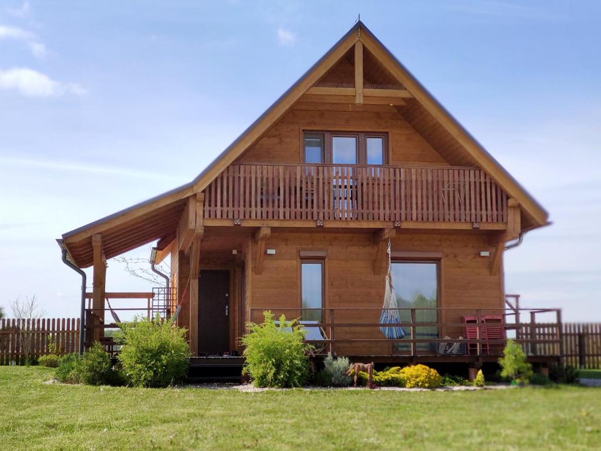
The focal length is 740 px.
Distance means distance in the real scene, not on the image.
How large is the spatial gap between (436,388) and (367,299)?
43.3 ft

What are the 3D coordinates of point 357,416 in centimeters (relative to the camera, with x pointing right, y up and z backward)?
(67, -224, -870)

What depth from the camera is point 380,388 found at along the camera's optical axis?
12.3 metres

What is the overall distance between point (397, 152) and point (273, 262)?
13.2 ft

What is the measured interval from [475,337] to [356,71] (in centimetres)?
631

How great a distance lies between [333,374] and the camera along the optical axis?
1379cm

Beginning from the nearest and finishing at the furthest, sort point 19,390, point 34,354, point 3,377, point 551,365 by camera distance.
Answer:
point 551,365 < point 19,390 < point 3,377 < point 34,354

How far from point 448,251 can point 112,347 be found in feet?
27.5

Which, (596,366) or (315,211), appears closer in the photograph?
(596,366)

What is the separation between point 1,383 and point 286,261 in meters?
7.15

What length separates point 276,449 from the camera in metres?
8.29

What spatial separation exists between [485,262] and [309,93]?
19.1 feet

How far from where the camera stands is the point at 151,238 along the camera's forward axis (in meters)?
21.6

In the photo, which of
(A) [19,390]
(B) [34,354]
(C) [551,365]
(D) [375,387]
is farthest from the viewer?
(B) [34,354]

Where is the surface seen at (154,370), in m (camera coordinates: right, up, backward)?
(-2.83, -2.81, -14.40)

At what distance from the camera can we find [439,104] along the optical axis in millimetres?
16406

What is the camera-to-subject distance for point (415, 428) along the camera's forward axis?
11.6ft

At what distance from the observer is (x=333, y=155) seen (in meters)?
17.9

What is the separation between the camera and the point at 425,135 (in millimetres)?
18000

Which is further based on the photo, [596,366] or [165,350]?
[165,350]

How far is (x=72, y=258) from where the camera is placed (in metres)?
18.4

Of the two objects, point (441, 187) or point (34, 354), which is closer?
point (441, 187)

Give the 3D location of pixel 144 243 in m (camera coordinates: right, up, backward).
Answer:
(-4.60, -0.53, -21.88)
